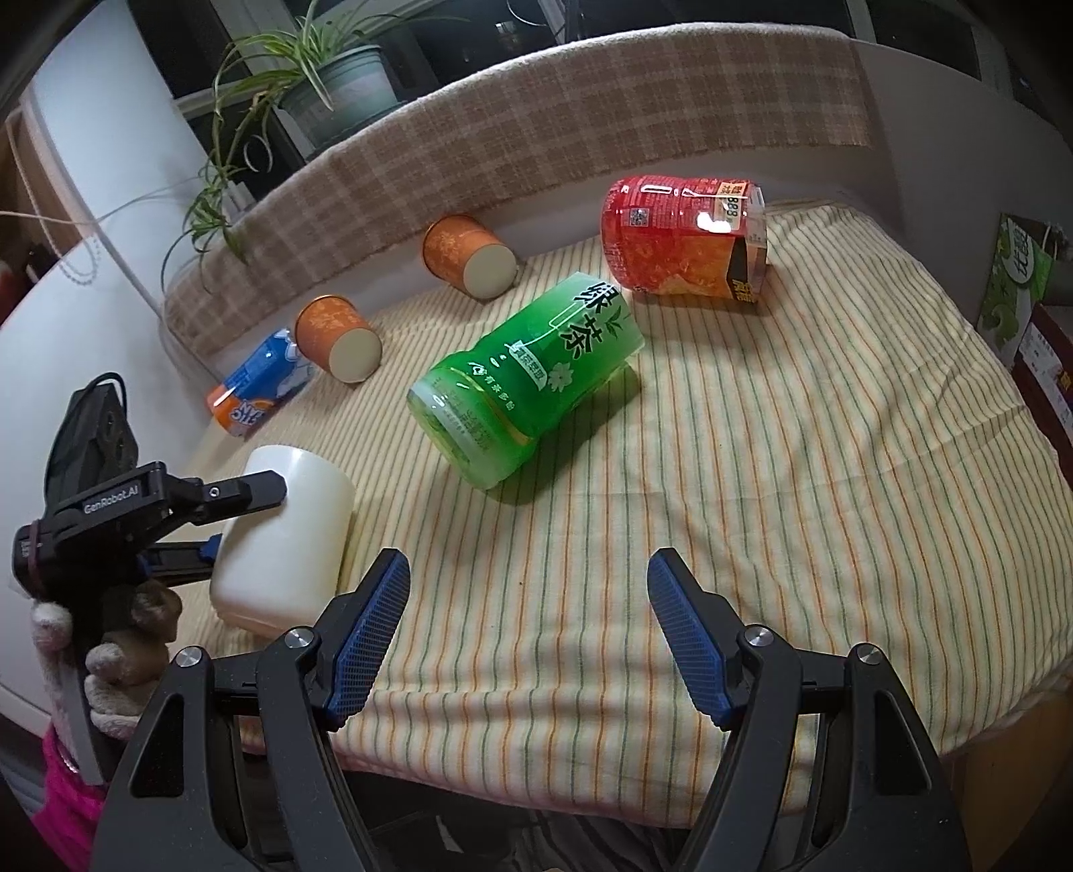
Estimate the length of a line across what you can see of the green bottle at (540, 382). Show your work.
Actual span: about 5.5 cm
Opposite edges: (495, 329), (567, 415)
Apparent span = sqrt((567 - 495)^2 + (415 - 329)^2) = 112 px
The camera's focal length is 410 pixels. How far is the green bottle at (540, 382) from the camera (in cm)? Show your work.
Depth = focal length * actual span / apparent span = 410 * 5.5 / 112 = 20.1 cm
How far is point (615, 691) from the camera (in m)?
0.13
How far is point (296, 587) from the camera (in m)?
0.18
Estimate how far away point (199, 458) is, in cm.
43.2
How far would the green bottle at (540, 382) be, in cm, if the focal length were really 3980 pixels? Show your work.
Depth = focal length * actual span / apparent span = 3980 * 5.5 / 112 = 195.4 cm
